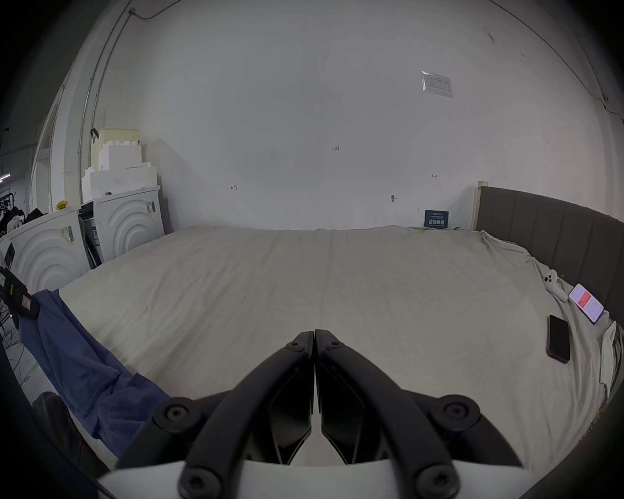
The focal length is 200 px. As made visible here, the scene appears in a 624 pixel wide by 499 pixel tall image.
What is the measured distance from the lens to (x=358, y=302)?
0.426m

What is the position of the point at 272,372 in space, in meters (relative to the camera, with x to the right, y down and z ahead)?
(-0.015, 0.047, 0.065)

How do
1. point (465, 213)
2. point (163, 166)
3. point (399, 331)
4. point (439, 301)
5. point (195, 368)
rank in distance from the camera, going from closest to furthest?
point (195, 368) → point (399, 331) → point (439, 301) → point (465, 213) → point (163, 166)

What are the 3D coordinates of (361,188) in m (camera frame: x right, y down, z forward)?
(0.281, -0.350, 1.070)

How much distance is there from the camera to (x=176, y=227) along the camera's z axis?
4.233ft

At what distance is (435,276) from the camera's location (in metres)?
0.500

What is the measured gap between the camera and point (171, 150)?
108.9 cm

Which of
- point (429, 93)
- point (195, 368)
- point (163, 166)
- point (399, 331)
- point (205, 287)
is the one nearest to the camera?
point (195, 368)

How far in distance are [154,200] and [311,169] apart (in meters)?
1.104

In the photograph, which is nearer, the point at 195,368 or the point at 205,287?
the point at 195,368

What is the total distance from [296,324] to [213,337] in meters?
0.165

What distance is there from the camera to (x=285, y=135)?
100.8cm

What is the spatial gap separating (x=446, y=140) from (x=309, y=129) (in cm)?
84.7

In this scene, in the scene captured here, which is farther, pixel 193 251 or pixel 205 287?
pixel 193 251

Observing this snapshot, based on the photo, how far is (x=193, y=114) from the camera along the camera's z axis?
988 mm

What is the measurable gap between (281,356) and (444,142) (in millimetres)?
1357

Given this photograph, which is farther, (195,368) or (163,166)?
(163,166)

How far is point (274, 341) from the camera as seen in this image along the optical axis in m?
0.322

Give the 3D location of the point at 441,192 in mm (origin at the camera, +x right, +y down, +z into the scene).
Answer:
(799, -355, 1008)

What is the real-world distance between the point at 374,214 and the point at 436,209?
1.355 feet

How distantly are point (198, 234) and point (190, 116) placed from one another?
0.859m

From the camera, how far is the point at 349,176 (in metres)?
1.055

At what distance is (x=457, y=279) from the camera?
46.4 cm
